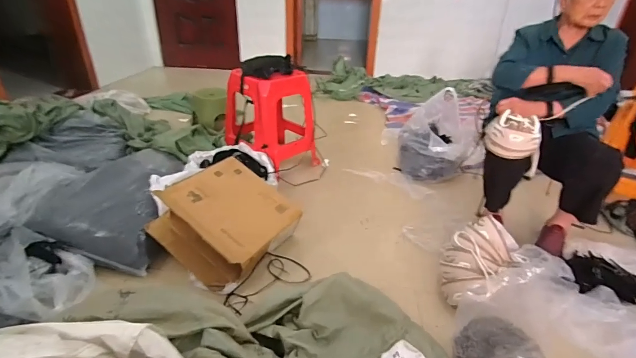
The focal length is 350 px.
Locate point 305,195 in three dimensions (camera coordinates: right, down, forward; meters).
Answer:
(-0.057, 0.075, 1.537)

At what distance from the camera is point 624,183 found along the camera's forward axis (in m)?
1.592

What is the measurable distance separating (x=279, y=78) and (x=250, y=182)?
542 mm

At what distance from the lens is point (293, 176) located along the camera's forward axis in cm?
172.8

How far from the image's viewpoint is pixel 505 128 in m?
1.102

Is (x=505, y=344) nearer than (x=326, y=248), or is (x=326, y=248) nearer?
(x=505, y=344)

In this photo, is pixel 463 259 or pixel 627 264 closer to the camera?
pixel 463 259

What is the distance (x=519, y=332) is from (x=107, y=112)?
1.895 m

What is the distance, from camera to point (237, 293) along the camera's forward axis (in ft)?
3.544

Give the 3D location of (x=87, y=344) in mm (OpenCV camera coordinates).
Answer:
(-402, 288, 603)

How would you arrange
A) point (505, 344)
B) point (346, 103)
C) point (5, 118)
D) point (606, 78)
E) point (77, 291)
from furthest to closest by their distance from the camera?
point (346, 103) > point (5, 118) > point (606, 78) > point (77, 291) > point (505, 344)

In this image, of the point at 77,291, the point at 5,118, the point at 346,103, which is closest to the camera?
the point at 77,291

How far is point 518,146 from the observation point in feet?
3.654

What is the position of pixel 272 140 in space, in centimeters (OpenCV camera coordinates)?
(-21.2, -17.7, 160.8)

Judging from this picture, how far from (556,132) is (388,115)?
4.718 feet

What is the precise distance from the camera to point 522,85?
1.237 m

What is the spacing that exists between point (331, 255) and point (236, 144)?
0.772 metres

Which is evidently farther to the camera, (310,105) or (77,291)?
(310,105)

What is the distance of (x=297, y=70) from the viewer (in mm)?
1665

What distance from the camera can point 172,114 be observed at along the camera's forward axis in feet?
8.137

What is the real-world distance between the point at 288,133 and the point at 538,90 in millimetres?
1323

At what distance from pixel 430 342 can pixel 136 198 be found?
1059 mm

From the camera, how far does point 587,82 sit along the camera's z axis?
1.178 metres
